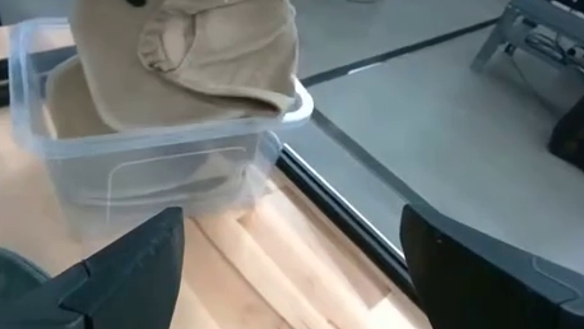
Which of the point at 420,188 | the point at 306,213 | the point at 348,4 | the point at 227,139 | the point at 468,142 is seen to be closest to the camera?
the point at 227,139

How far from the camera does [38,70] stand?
381 millimetres

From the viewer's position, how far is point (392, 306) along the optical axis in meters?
0.442

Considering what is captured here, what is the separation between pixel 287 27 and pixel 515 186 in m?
2.073

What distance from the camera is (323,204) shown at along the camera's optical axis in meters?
0.507

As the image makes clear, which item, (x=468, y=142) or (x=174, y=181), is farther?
(x=468, y=142)

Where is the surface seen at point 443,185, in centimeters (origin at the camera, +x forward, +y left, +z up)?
(199.3, -70.3, -9.7)

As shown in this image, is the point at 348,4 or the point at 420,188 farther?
the point at 348,4

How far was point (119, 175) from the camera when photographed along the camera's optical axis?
1.113ft

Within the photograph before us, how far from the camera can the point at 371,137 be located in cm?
212.2

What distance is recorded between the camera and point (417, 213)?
10.1 centimetres

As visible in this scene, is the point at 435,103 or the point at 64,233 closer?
the point at 64,233

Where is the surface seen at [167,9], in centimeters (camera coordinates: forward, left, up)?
(34.3, 10.6, 13.2)

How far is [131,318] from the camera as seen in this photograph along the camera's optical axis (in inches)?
2.77

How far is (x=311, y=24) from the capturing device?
2.854 m

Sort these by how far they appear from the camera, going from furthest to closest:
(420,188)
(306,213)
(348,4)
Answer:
(348,4)
(420,188)
(306,213)

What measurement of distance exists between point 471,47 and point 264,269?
325.1 cm

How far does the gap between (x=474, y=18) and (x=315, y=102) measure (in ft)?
7.526

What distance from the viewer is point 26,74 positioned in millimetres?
346

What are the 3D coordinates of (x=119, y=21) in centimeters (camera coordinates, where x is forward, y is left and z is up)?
(34.8, 15.1, 12.5)

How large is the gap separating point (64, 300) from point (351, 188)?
1785 mm

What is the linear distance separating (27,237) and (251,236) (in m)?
0.224

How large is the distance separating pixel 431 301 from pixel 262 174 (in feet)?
1.174
